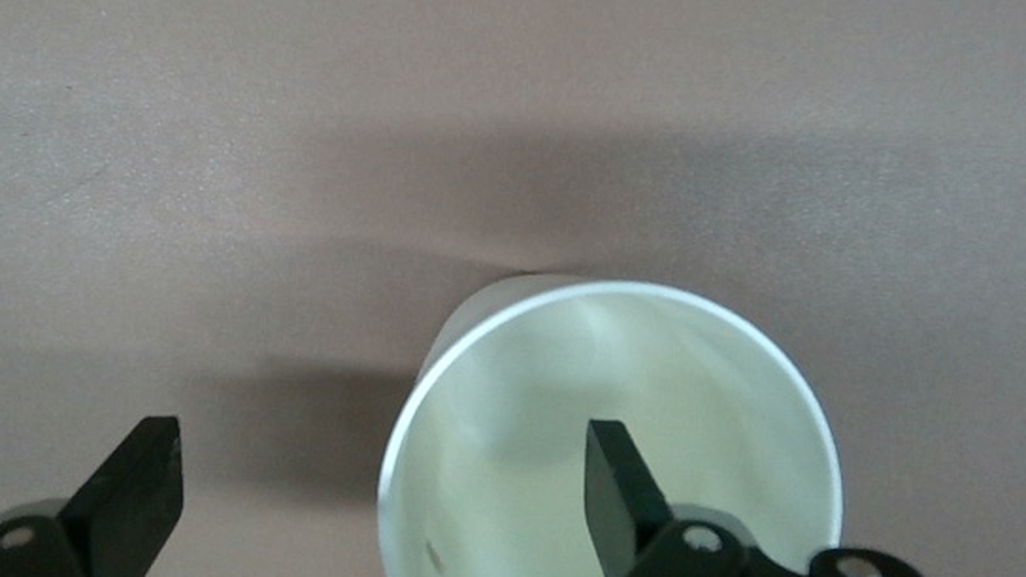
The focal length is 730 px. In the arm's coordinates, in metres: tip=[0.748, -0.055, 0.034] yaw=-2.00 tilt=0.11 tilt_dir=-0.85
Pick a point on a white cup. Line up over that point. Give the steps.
White cup: at (487, 551)
Spot straight below the gripper: (382, 463)
Error right in the image ≈ 0.023 m
Error up in the image ≈ -0.021 m
Image right, in the arm's axes = (cos(yaw), sin(yaw)) = (cos(-2.00), sin(-2.00)) = (-0.416, -0.909)
Image up, in the arm's axes = (-sin(yaw), cos(yaw)) = (0.909, -0.416)
Move = error right × image right + error up × image up = 0.023 × (-0.416, -0.909) + (-0.021) × (0.909, -0.416) = (-0.029, -0.012) m
New position = tip + move = (0.748, -0.055) + (-0.029, -0.012) = (0.719, -0.067) m
Length of the move = √((-0.029)² + (-0.012)²) = 0.031 m
Lined up already (within 0.02 m)? 0.031 ≥ 0.02, so no
